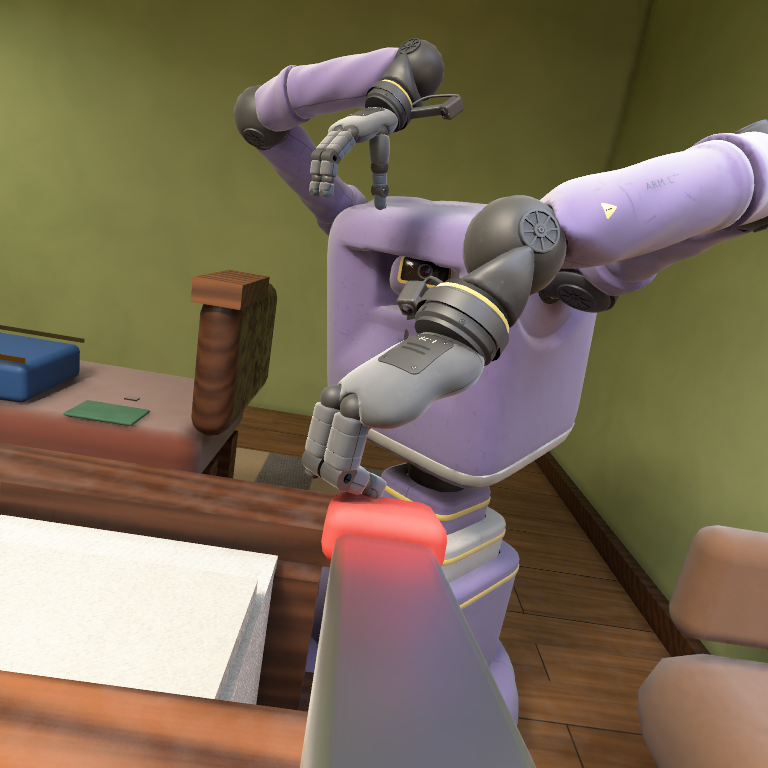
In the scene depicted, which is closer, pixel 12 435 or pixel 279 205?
pixel 12 435

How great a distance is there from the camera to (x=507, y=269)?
0.342 metres

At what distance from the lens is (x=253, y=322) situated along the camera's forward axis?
49.80 inches

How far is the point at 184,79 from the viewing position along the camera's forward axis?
2803mm

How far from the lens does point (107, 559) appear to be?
2.190ft

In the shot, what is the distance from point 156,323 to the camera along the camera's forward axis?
312.6cm

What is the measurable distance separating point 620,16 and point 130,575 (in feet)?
10.877

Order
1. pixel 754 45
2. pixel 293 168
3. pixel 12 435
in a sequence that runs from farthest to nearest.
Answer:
1. pixel 754 45
2. pixel 12 435
3. pixel 293 168

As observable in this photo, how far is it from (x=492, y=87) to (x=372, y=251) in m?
2.359

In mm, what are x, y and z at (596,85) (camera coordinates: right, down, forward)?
(1107, -1555, 2819)

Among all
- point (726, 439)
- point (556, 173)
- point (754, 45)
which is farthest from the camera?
point (556, 173)

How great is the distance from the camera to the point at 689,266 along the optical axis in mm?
2024

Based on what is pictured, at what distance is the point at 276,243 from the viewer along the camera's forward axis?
3.015 metres

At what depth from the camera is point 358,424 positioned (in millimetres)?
321

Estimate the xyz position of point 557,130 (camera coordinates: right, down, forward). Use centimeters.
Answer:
(92.1, -134.6, 287.3)

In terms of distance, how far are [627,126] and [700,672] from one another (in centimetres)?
269.3

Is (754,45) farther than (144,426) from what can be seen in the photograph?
Yes

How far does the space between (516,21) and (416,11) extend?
50.9cm

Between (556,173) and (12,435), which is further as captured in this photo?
(556,173)

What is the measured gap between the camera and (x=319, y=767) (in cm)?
12.0

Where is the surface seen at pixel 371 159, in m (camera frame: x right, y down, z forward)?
(-0.016, -0.290, 0.698)

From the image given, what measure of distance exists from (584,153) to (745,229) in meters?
2.738

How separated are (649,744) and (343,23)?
10.220 ft
